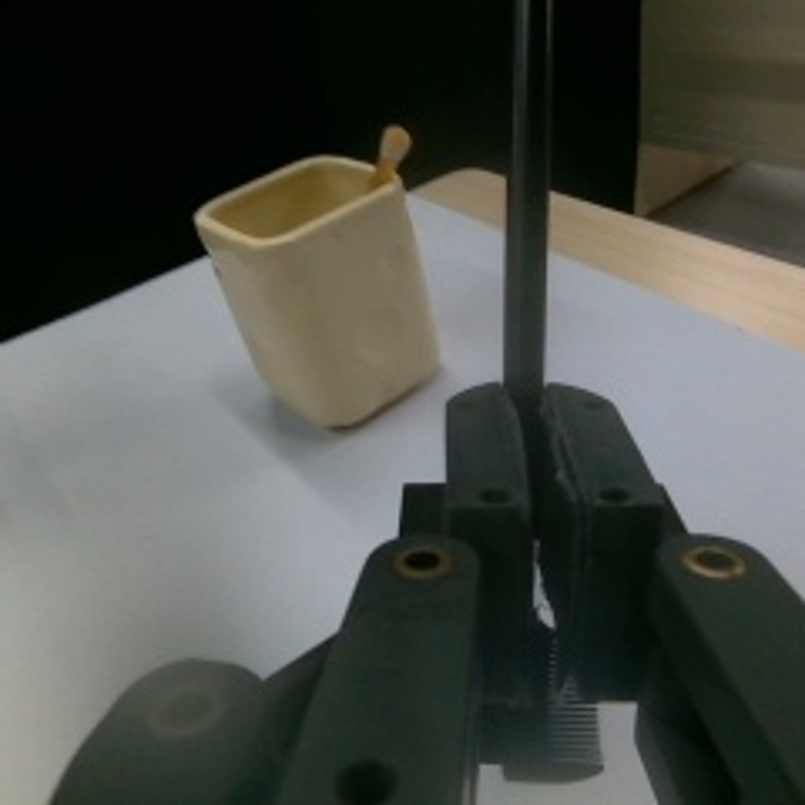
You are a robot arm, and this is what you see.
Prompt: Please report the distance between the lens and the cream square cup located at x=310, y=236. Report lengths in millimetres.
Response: 310mm.

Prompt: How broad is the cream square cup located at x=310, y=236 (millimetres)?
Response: 98mm.

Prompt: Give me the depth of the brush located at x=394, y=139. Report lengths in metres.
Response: 0.323m.

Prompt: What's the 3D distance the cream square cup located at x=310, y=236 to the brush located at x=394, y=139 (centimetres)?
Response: 5.9cm.

